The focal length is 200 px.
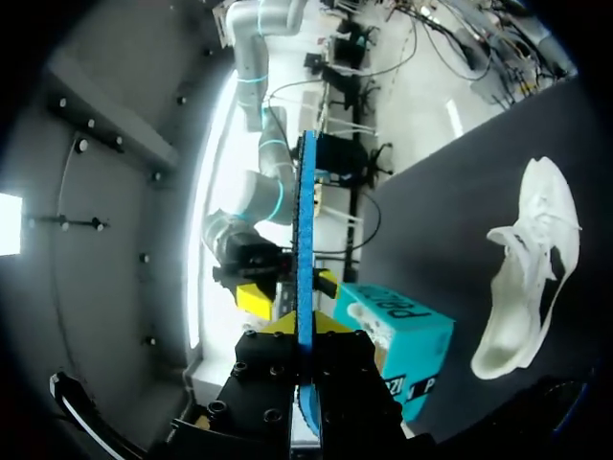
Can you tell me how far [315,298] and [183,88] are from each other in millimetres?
4391

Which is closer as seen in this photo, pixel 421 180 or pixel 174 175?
pixel 421 180

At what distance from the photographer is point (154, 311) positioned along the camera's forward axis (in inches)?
98.54

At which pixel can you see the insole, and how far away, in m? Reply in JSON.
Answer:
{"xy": [306, 220], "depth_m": 0.093}

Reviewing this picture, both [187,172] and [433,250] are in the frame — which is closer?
[433,250]

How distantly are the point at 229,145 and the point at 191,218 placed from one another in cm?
147.2

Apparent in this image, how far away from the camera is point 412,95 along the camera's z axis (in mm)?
1549

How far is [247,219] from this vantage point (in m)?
0.388

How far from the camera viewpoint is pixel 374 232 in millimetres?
791

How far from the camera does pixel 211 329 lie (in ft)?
9.947

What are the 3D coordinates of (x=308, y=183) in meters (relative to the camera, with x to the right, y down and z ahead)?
(0.001, -0.025, 0.096)

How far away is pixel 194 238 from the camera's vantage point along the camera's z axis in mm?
2664

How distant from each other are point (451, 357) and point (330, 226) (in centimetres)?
298.8

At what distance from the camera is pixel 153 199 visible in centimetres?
248.4

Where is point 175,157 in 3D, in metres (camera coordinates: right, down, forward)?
(-2.047, -1.212, 2.481)

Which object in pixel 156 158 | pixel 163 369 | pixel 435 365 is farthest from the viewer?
pixel 163 369

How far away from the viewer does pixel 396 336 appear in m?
0.281

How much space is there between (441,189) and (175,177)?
11.072 ft
